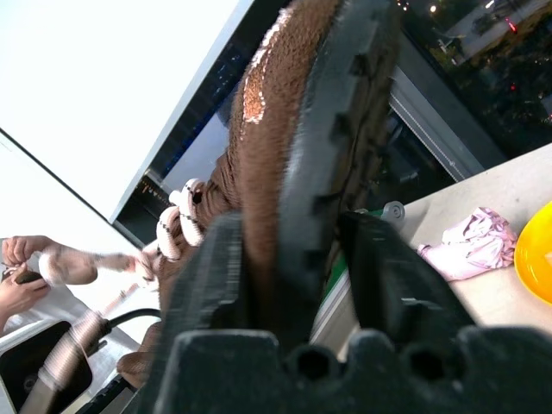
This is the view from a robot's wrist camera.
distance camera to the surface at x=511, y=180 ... 46 centimetres.
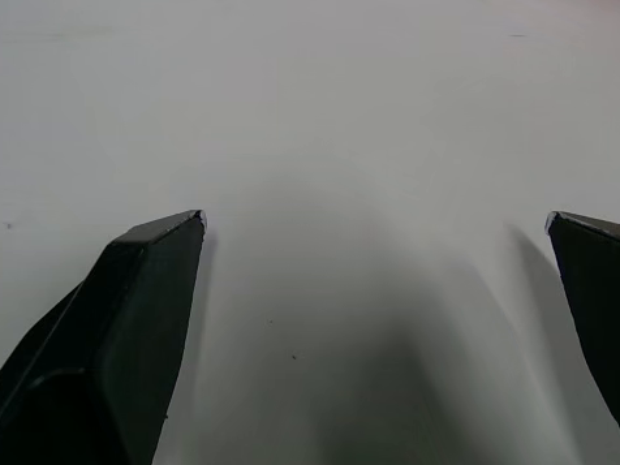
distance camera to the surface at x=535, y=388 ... 9 centimetres.
